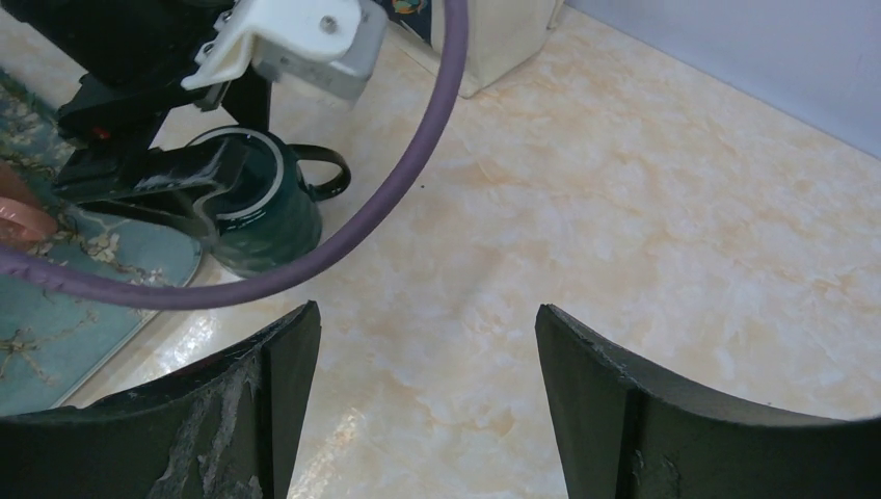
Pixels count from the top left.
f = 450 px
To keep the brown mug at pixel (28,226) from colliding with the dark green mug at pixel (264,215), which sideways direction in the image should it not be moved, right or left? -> right
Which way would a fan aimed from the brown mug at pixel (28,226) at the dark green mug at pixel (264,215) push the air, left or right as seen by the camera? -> right
